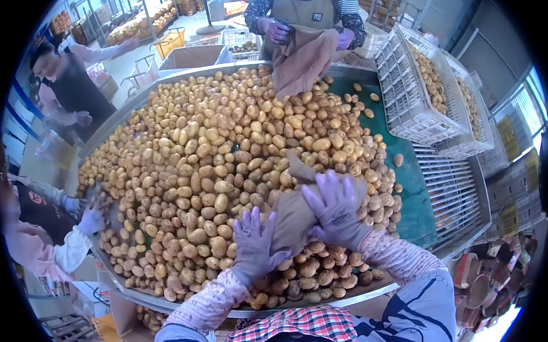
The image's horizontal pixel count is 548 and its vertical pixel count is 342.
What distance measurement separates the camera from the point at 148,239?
491 mm

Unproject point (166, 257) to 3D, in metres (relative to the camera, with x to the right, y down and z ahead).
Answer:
(-0.332, 0.264, 0.444)

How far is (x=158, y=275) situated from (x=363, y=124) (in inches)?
39.52

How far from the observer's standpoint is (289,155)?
444 millimetres

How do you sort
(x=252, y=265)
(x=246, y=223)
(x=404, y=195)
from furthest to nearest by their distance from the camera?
(x=404, y=195), (x=246, y=223), (x=252, y=265)

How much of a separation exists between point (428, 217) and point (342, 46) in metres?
0.74

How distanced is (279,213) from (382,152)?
51.2cm

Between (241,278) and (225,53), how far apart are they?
3.581 feet

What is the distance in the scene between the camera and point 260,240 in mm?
378

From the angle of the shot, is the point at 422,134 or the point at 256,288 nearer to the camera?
the point at 256,288

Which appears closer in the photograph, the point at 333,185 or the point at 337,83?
the point at 333,185

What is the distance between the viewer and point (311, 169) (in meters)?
0.42

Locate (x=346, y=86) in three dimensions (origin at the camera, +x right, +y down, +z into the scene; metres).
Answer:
(0.362, -0.423, 0.790)

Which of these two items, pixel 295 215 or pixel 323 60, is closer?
pixel 295 215

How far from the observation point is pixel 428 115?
0.47 metres

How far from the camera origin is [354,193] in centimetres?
37.1

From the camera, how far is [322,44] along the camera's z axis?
423 mm

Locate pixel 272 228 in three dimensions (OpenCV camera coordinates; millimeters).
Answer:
(-4, 125, 381)

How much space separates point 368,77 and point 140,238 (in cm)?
124.4

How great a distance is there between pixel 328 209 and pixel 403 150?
60.2 cm

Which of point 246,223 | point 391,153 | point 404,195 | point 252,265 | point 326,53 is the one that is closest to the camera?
point 252,265

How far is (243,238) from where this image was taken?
0.40 m

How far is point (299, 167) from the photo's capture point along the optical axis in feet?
1.40
